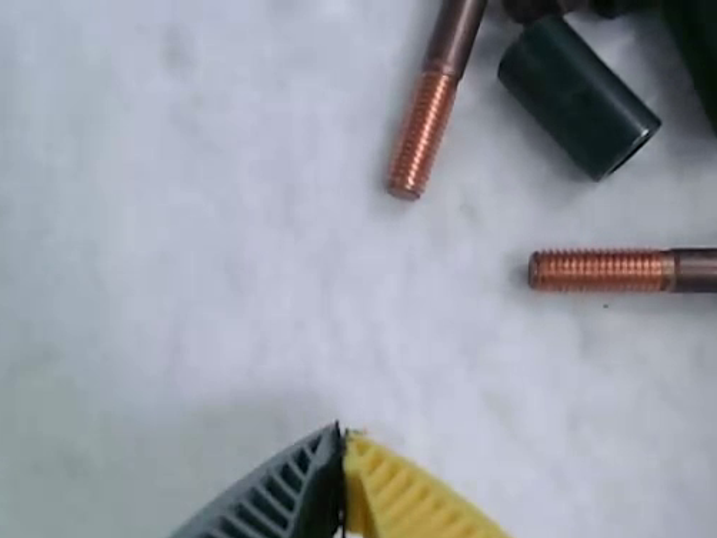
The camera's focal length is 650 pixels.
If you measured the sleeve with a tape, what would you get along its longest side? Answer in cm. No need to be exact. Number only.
3

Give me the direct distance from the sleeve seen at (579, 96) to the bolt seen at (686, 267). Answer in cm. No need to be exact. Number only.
4

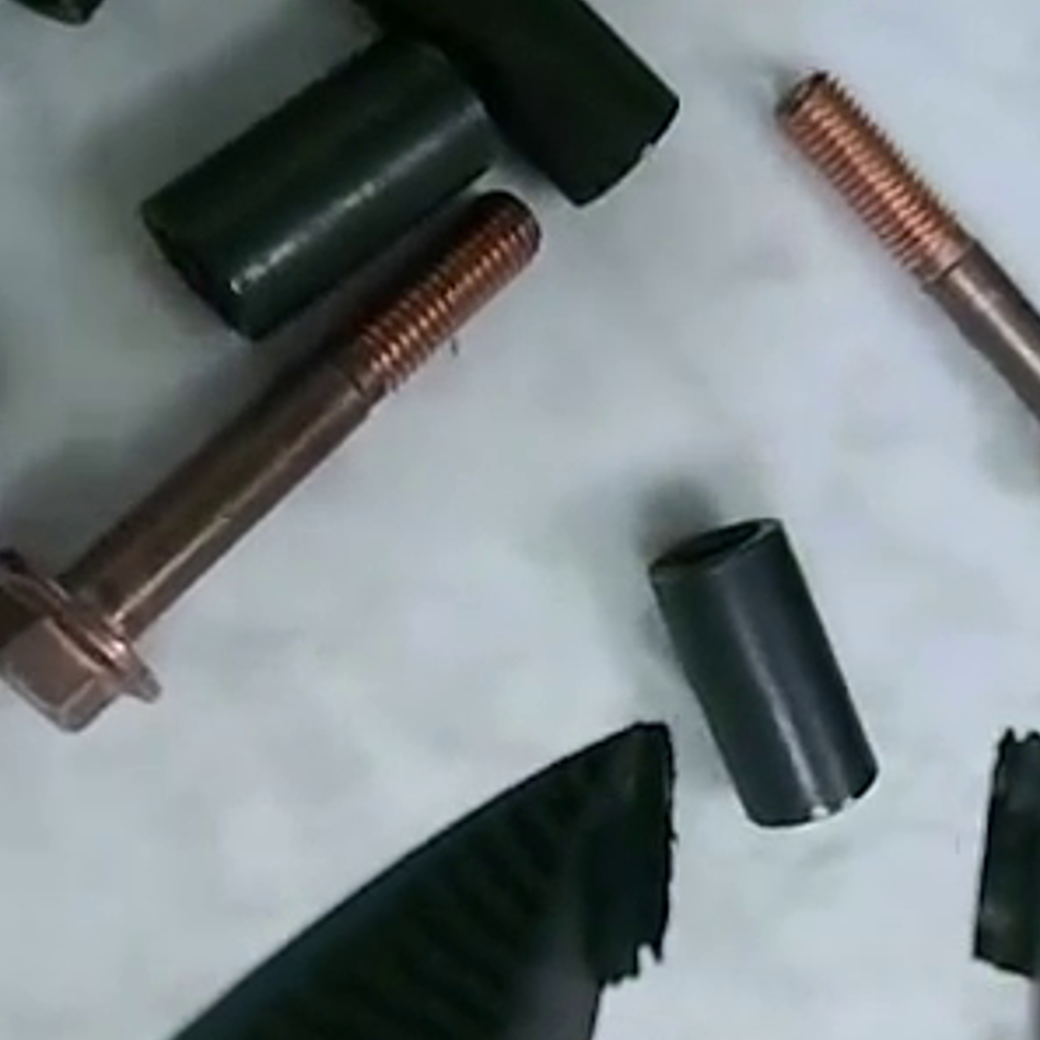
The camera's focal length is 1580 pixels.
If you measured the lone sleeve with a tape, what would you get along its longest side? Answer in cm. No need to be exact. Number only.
4

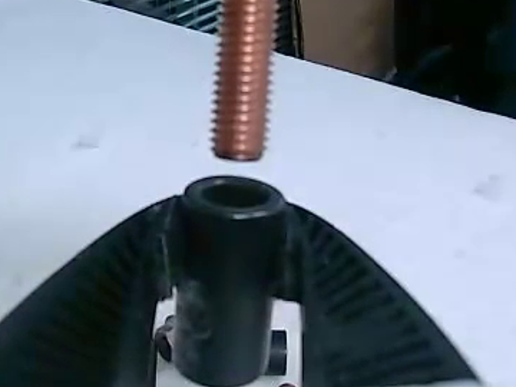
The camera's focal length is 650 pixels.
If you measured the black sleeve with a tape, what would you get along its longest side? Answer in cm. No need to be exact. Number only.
4

